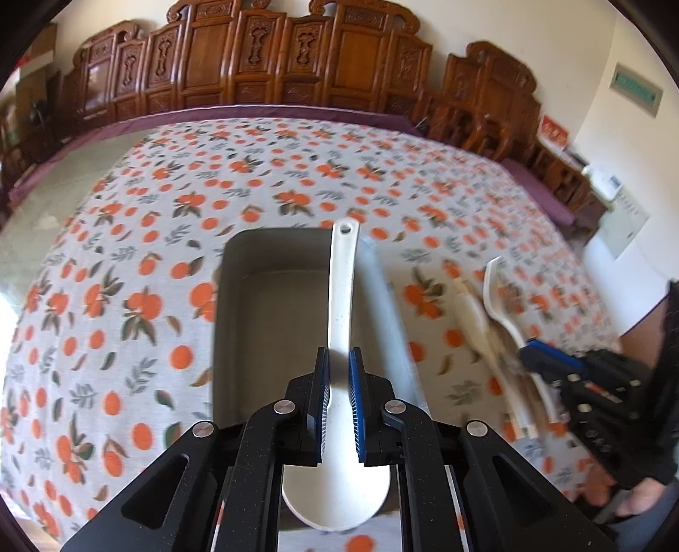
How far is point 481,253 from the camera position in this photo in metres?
0.337

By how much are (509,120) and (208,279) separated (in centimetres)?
168.5

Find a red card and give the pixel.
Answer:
[554,132]

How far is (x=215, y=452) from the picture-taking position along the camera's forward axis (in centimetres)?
5.7

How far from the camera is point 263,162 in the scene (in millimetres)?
386

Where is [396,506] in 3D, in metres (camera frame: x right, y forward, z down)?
(0.042, 0.134, 0.166)

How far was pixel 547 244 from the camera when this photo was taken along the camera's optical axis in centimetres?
42.4

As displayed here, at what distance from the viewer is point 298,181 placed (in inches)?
14.23

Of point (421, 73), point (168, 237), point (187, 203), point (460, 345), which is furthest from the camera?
point (421, 73)

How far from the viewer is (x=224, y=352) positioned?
15.9cm

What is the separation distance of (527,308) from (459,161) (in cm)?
44.9

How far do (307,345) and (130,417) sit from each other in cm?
16.4

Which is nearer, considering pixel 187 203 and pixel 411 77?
pixel 187 203

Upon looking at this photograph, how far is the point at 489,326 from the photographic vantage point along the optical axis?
25.4 centimetres

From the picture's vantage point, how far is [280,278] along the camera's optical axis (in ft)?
0.791

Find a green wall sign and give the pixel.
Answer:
(635, 89)

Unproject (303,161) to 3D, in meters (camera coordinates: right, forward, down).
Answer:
(-0.059, 0.405, -0.190)

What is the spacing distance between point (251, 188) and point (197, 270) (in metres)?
0.152

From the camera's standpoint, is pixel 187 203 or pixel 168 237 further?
pixel 187 203
